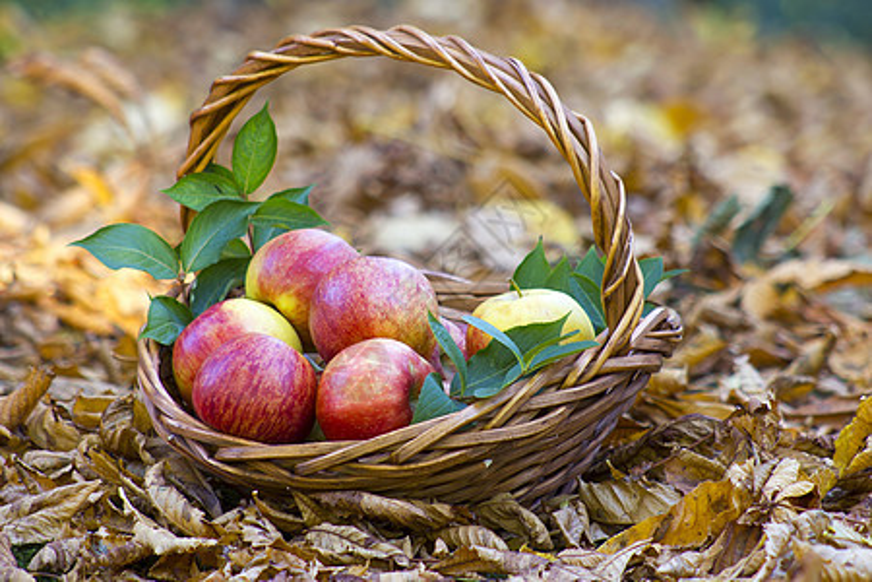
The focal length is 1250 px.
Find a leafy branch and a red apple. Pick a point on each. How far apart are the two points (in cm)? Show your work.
Leafy branch: at (210, 231), depth ≈ 81.0 cm
Red apple: at (373, 305), depth ≈ 76.3 cm
Gap in the image plane ≈ 11.8 cm
Depth gap = 81.0 - 76.3 = 4.7 cm
Distance = √(gap in the image plane² + depth gap²) = √(11.8² + 4.7²) = 12.7 cm
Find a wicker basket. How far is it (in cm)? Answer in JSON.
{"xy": [498, 423], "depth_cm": 69.1}
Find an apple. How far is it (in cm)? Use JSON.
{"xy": [223, 330], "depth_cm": 76.5}
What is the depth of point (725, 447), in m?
0.787
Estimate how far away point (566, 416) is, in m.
0.701
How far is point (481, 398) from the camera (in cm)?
70.8
